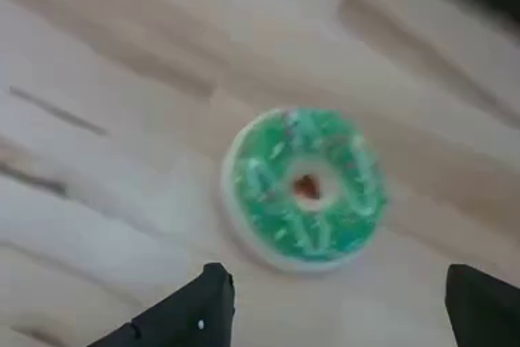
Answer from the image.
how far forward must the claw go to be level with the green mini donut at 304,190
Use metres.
approx. 0.025 m
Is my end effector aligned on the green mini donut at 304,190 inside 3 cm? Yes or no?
yes
